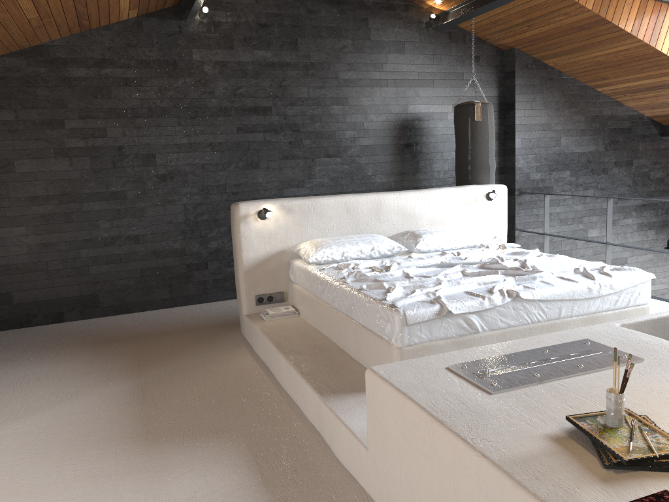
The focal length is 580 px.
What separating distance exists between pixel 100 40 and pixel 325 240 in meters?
2.93

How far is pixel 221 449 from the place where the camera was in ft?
9.62

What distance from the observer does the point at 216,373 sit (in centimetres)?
400

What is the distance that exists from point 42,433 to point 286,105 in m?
4.02

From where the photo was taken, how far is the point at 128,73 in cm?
550

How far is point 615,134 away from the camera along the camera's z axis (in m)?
7.58

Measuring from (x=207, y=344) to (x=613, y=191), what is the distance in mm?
5838

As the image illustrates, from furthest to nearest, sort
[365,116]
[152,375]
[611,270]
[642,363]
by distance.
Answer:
1. [365,116]
2. [152,375]
3. [611,270]
4. [642,363]

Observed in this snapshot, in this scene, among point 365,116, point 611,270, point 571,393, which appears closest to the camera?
point 571,393

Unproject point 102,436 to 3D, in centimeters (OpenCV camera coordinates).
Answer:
(-125, 101, 313)

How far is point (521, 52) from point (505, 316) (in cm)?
475

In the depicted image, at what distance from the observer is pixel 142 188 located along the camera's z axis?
5.67m

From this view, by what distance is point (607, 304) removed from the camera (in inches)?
138

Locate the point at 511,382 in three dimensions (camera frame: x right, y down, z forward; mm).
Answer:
(645, 485, 2115)

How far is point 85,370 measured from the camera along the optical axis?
165 inches

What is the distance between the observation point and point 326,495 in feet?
8.16

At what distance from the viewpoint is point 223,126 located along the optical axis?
5900 mm

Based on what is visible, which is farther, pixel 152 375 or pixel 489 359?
pixel 152 375

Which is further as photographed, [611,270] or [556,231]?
[556,231]

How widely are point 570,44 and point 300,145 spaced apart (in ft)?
10.4

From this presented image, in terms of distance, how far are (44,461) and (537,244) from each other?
20.1 feet

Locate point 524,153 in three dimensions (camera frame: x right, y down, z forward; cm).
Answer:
(234, -119, 712)

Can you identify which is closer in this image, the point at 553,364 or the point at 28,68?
the point at 553,364
